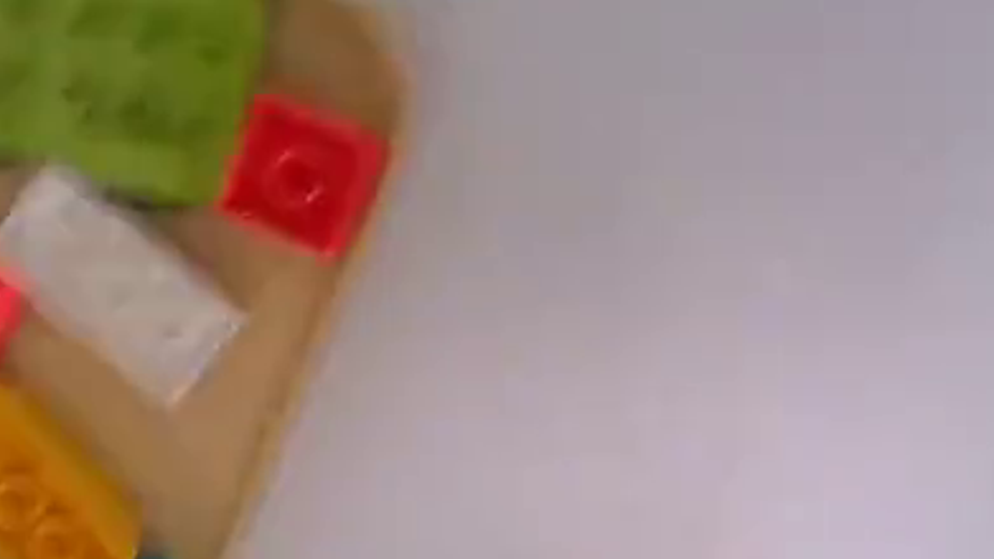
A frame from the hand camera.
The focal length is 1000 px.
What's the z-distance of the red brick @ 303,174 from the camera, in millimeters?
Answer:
243 mm
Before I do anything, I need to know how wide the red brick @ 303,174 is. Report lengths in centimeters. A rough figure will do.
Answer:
3 cm
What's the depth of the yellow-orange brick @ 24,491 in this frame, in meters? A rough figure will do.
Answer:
0.27 m
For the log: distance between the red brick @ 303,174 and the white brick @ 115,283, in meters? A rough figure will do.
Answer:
0.06 m
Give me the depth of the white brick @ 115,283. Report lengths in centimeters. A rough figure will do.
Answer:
26 cm
